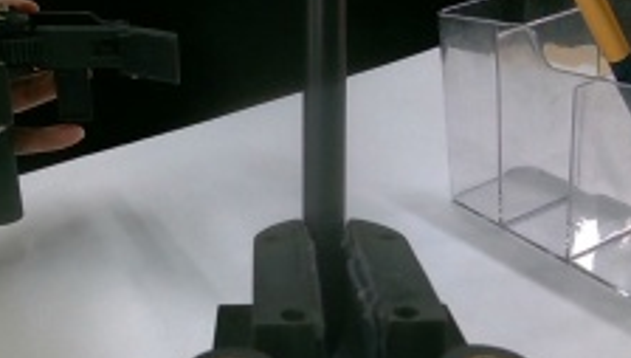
Seen from the camera, the surface at [576, 218] lies at a depth of 0.255 m.
The surface at [311, 162] and the surface at [576, 218] sit about 0.198 m from each other.
Between the surface at [601, 328] and the surface at [71, 345], the lens is nearest to the surface at [601, 328].
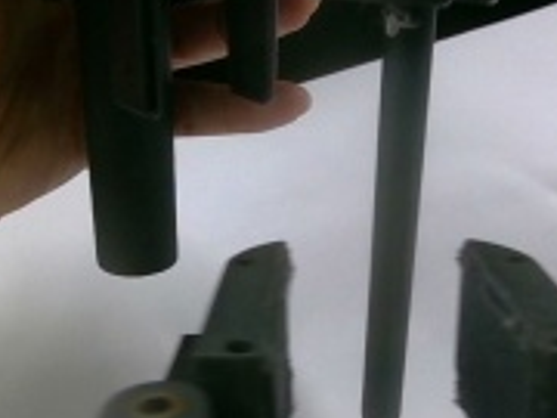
Seen from the camera, the surface at [224, 400] lies at a depth of 0.074 m.
The surface at [134, 292] and the surface at [549, 209] sit about 0.184 m from each other.
Between the surface at [112, 382] and the surface at [462, 187], the lens is nearest to the surface at [112, 382].
